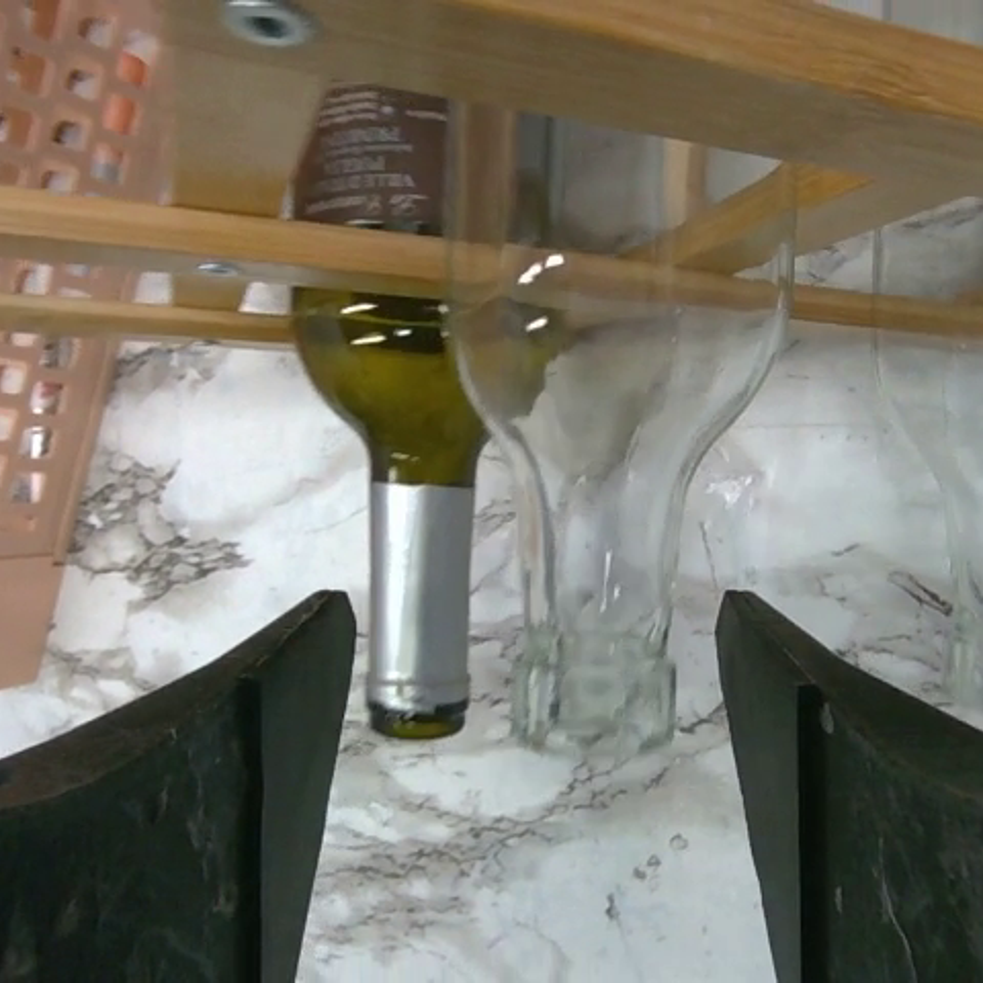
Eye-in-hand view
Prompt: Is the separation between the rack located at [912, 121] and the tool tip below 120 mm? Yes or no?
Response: Yes.

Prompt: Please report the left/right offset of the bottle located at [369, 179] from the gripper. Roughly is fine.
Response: Left by 43 mm.

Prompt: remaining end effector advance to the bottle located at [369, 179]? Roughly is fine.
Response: About 114 mm.

